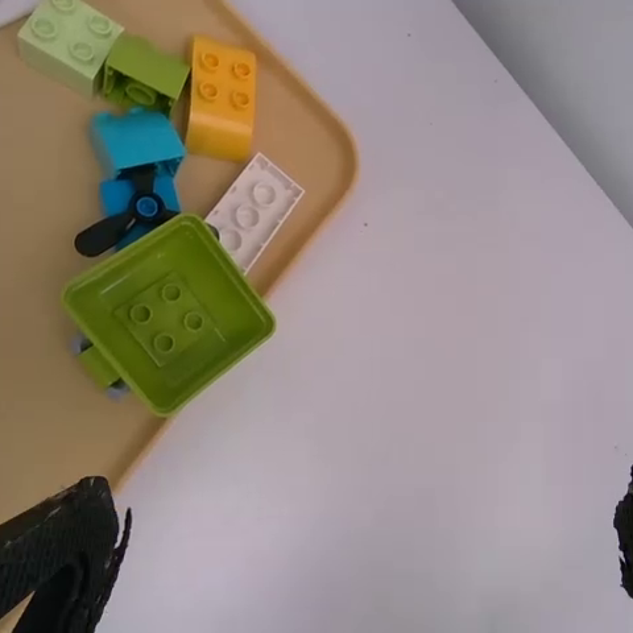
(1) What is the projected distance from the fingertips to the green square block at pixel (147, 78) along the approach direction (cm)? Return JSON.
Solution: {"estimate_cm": 18.7}
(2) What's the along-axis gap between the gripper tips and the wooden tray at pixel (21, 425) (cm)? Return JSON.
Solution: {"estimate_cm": 10.8}
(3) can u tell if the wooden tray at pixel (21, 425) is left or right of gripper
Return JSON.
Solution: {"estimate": "left"}
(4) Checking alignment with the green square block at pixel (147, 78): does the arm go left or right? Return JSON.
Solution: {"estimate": "left"}
